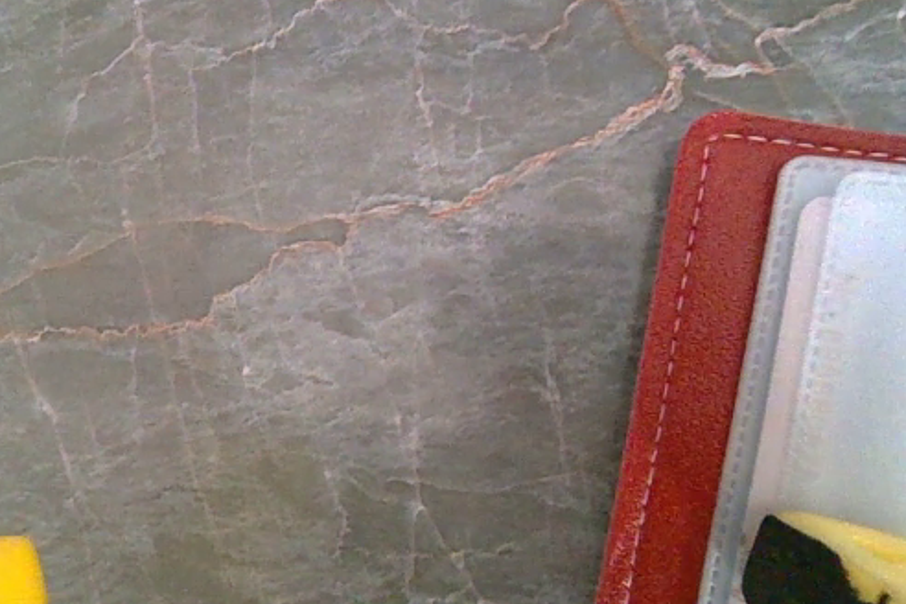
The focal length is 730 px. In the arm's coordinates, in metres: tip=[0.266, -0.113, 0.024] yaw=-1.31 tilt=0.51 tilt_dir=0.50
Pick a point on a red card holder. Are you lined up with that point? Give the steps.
Red card holder: at (731, 161)
Going straight down, the gripper lands at: (410, 520)
Gap right in the image ~ 0.046 m
Gap up in the image ~ 0.052 m
Image right, in the arm's axes = (cos(yaw), sin(yaw)) = (cos(-1.31), sin(-1.31)) = (0.258, -0.966)
Image up, in the arm's axes = (-sin(yaw), cos(yaw)) = (0.966, 0.258)
Move = gap right * image right + gap up * image up = 0.046 * (0.258, -0.966) + 0.052 * (0.966, 0.258) = (0.062, -0.031) m
New position = tip + move = (0.266, -0.113) + (0.062, -0.031) = (0.328, -0.144) m
Length of the move = sqrt(0.062**2 + (-0.031)**2) = 0.069 m
Lined up (within 0.02 m)? 0.069 >= 0.02, so no
